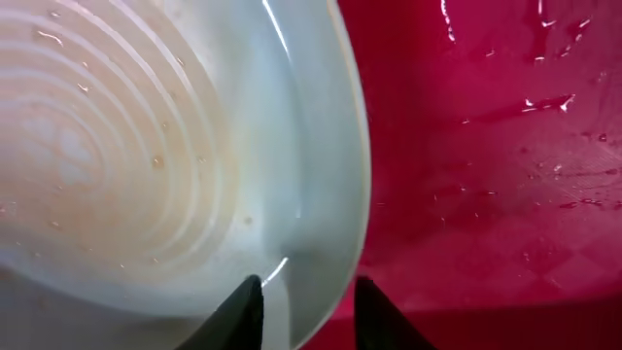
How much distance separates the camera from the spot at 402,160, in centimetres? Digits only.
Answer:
8.6
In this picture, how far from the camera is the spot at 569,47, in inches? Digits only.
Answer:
2.7
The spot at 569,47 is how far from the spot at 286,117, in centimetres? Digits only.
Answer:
6.6
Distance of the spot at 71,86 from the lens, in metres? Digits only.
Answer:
0.092
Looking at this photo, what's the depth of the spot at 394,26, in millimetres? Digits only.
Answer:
72
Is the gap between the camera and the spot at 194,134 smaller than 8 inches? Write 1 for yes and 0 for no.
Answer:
1
